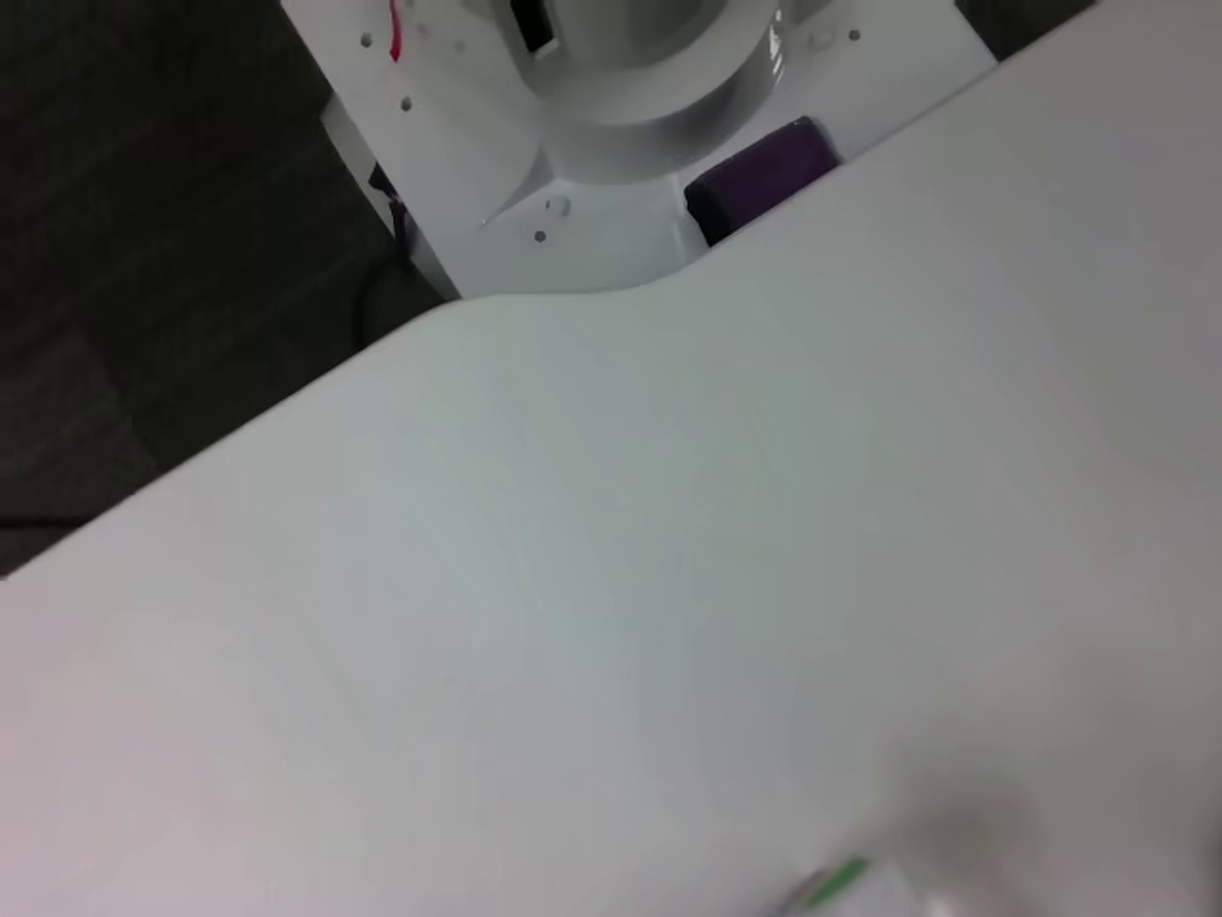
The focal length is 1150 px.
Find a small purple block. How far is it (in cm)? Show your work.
Position in the image: (764, 169)
Endpoints: (694, 217), (826, 136)
Span in pixels = √((826 - 694)² + (217 - 136)²) = 155 px
True span ≈ 10.1 cm
Distance = focal length × true span / span in pixels = 1150 × 10.1 / 155 = 74.9 cm
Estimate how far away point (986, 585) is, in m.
0.25
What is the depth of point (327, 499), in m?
0.27
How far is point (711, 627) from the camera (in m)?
0.26
